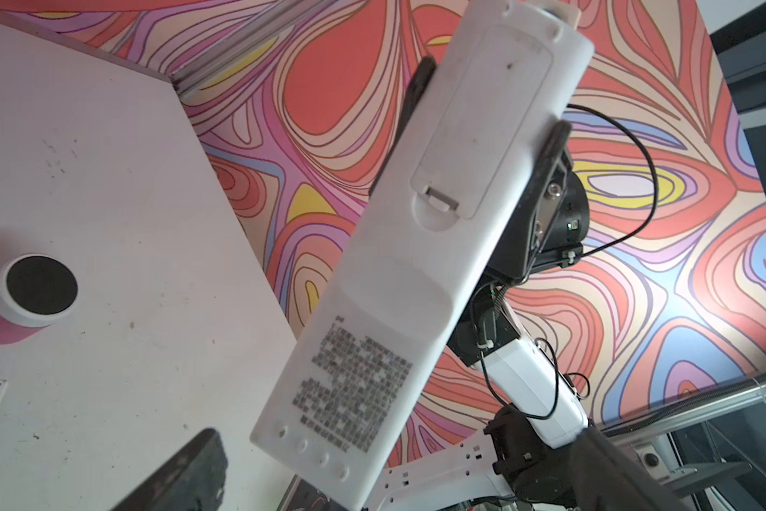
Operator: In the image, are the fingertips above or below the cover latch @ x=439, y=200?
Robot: Below.
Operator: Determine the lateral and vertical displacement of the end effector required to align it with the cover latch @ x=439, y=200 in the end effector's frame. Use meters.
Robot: Right by 0.016 m, up by 0.044 m.
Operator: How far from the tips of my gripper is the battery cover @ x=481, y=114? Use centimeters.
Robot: 10.4 cm.
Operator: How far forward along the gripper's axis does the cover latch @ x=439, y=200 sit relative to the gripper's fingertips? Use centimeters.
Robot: 5.9 cm.
